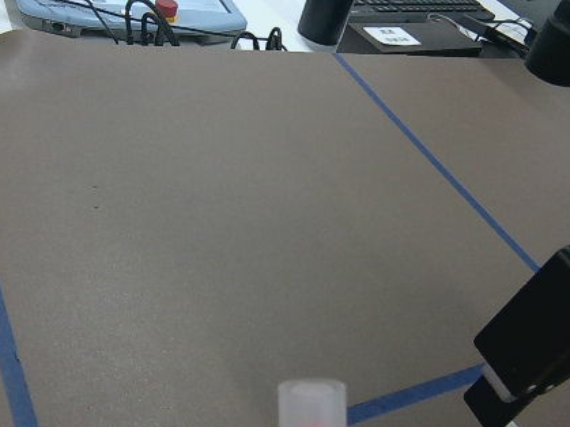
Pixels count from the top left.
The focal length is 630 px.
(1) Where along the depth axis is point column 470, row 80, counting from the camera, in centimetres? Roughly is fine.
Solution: Its depth is about 76 centimetres.
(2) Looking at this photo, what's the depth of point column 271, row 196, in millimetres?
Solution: Approximately 480 millimetres.
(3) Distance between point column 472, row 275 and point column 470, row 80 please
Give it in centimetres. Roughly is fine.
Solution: ~36 centimetres
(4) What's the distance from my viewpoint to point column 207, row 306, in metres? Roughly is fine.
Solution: Its depth is about 0.38 metres.
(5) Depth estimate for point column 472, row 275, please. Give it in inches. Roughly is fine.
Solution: Point column 472, row 275 sits about 19 inches away.
